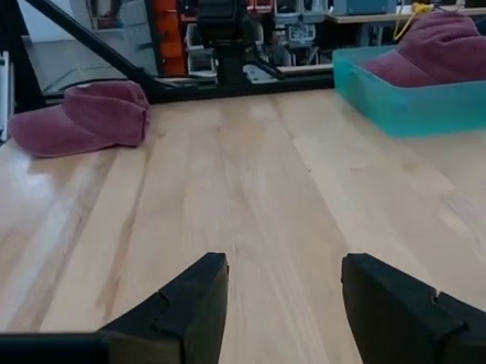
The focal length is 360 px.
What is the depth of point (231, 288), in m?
0.268
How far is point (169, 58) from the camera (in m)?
2.485
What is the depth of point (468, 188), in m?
0.365
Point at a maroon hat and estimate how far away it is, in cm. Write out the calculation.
Pixel: (100, 119)
Endpoints: (10, 128), (147, 109)
Size in pixels = √((147 − 10)² + (128 − 109)²) = 138 px
True size ≈ 18.6 cm
Depth = focal length × true size / size in pixels = 360 × 18.6 / 138 = 48.5 cm
